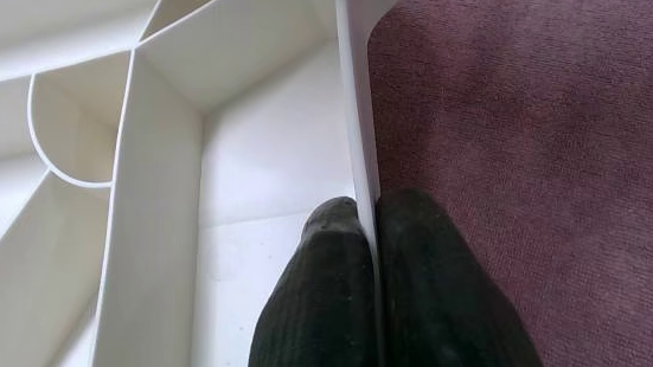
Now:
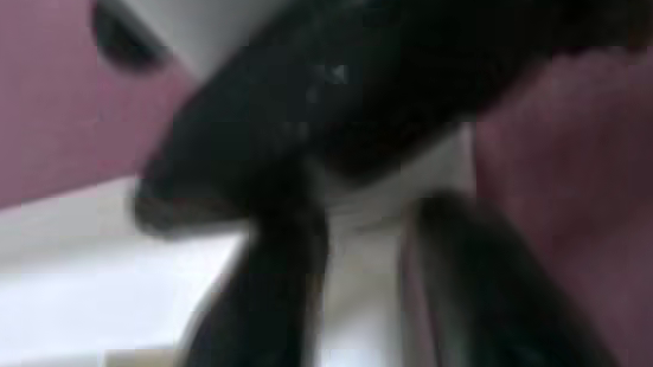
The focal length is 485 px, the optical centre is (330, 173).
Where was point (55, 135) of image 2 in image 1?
hidden
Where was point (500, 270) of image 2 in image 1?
on the gripper
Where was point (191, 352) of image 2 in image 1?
on the gripper
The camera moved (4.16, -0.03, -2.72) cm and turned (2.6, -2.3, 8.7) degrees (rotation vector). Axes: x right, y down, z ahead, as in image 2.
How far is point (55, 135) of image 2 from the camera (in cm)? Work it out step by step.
Same point in image 1: hidden, so can't triangulate
Depth by eye: about 27.7 cm
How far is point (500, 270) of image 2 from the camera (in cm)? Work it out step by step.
Same point in image 1: it moves with the camera, so can't triangulate
Depth by eye: about 6.7 cm
